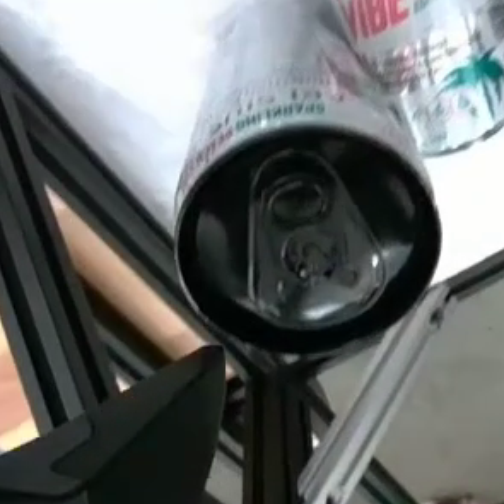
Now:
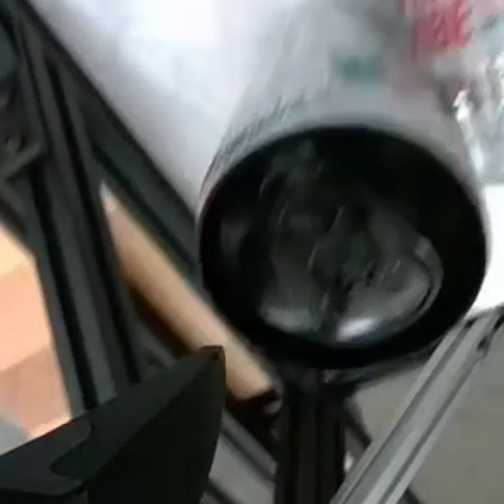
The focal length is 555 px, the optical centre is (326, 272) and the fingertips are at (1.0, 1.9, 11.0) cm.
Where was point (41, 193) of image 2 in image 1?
out of view
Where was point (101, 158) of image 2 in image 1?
[43, 157]
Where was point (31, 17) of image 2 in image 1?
out of view
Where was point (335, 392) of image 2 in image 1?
[298, 373]
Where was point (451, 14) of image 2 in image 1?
out of view
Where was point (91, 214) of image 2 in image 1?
[38, 214]
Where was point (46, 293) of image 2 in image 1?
out of view
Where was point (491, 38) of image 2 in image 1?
[423, 16]
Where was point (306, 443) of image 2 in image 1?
[271, 424]
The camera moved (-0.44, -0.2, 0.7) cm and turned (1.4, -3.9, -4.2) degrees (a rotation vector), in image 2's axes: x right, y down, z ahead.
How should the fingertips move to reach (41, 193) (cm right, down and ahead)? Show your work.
Match in image 1: out of view, so can't triangulate
Estimated depth ≈ 19.5 cm
Right of the camera = (x − centre x) × depth / focal length = (41 − 326) × 19.5 / 555 = -10.0 cm
Down from the camera = (y − centre y) × depth / focal length = (193 − 272) × 19.5 / 555 = -2.8 cm
From the fingertips = (right, down, depth) − fingertips = (-10.0, -2.8, 19.5) − (1.0, 1.9, 11.0) = (-11.0, -4.7, 8.5) cm
Between the fingers? no
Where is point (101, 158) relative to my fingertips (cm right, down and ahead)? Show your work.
Match in image 1: (43, 157)
Lens distortion: small
With the camera's turn undone = (43, 157) rotated by (-1.4, 3.9, 4.2) degrees = (99, 156)
Disparity in x = 99 − 101 = -2 px, too small to triangulate
Estimated depth ≈ 24.6 cm
Right of the camera = (x − centre x) × depth / focal length = (101 − 326) × 24.6 / 555 = -10.0 cm
Down from the camera = (y − centre y) × depth / focal length = (158 − 272) × 24.6 / 555 = -5.1 cm
From the fingertips = (right, down, depth) − fingertips = (-10.0, -5.1, 24.6) − (1.0, 1.9, 11.0) = (-11.0, -7.0, 13.6) cm
Between the fingers? no
